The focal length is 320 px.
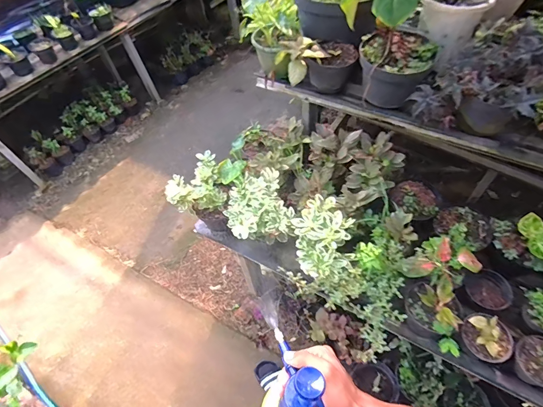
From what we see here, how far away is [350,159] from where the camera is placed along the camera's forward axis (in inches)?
44.27

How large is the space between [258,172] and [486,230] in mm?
782

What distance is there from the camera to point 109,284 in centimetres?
170.2

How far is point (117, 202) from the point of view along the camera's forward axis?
2048 millimetres

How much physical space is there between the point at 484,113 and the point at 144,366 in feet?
5.375

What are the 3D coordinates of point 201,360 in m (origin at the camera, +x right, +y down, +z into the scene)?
(-0.315, 0.710, 1.442)

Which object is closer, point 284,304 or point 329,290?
point 329,290

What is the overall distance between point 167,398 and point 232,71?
7.549ft

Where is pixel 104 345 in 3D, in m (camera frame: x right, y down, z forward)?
(-0.792, 0.676, 1.517)

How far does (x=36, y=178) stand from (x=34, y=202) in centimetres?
15.8

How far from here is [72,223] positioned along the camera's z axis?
1988 millimetres

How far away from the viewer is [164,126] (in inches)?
101.13

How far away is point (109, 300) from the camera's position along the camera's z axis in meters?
1.646

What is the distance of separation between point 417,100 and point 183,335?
1.385 metres

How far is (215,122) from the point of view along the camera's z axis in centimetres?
266.0

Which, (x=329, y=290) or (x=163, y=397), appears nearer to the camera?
(x=329, y=290)

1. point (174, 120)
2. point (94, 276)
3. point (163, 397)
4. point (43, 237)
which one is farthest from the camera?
point (174, 120)

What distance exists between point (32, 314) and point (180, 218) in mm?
873

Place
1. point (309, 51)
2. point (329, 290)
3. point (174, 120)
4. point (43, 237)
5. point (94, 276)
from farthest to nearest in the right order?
1. point (174, 120)
2. point (43, 237)
3. point (94, 276)
4. point (309, 51)
5. point (329, 290)

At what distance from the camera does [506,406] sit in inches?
46.80

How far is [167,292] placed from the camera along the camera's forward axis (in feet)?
5.436

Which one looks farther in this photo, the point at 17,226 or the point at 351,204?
the point at 17,226

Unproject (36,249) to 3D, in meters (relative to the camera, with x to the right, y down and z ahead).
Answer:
(-1.396, 0.275, 1.897)
